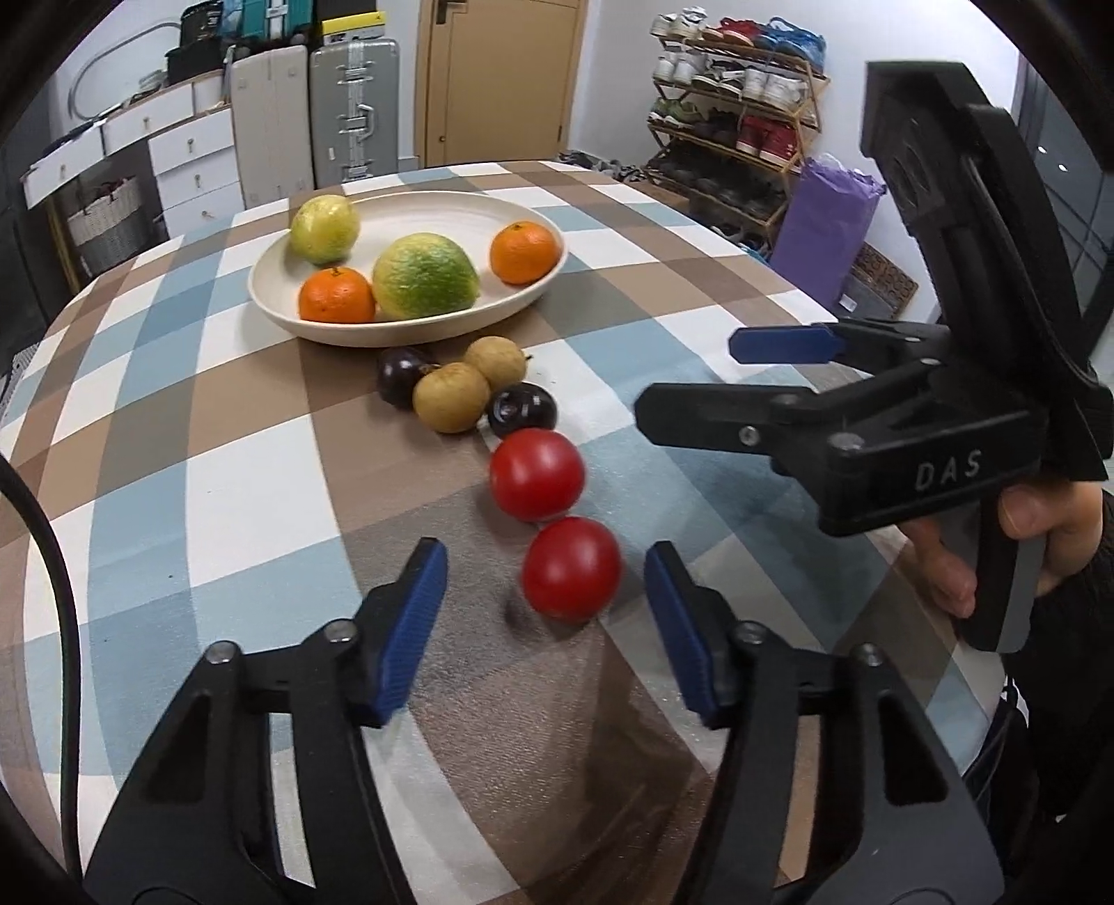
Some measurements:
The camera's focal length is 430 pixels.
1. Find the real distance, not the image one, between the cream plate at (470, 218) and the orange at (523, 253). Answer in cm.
~10.5 centimetres
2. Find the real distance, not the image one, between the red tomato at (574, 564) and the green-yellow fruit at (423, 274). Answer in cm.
~15.6 centimetres
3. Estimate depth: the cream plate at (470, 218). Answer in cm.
~31.6 centimetres
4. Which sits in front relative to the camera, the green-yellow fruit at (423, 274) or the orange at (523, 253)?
the green-yellow fruit
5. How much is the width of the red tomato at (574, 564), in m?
~0.030 metres
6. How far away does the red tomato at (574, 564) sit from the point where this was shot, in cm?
~12.3 centimetres
